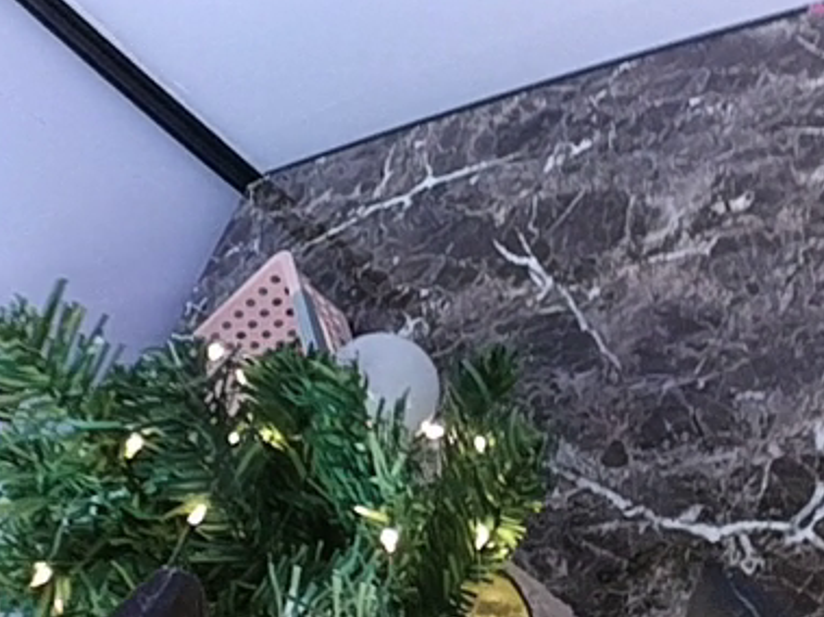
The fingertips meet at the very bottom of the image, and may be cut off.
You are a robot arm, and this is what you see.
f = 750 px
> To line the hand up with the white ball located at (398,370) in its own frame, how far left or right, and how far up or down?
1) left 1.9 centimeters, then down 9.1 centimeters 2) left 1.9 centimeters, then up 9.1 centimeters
1) left 1.9 centimeters, then down 9.1 centimeters
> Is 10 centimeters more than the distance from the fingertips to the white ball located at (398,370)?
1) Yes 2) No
2) No
